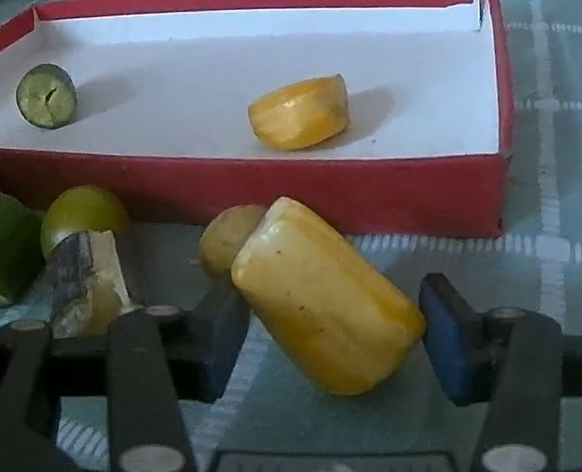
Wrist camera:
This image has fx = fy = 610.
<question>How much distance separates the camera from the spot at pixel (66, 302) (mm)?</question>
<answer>170 millimetres</answer>
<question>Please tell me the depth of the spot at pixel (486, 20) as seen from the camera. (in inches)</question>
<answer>12.7 inches</answer>
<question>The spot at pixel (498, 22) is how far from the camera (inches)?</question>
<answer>11.0 inches</answer>
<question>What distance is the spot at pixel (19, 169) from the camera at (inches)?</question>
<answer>9.3 inches</answer>
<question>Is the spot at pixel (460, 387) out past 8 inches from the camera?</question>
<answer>No</answer>
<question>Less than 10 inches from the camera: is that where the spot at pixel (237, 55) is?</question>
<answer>No</answer>
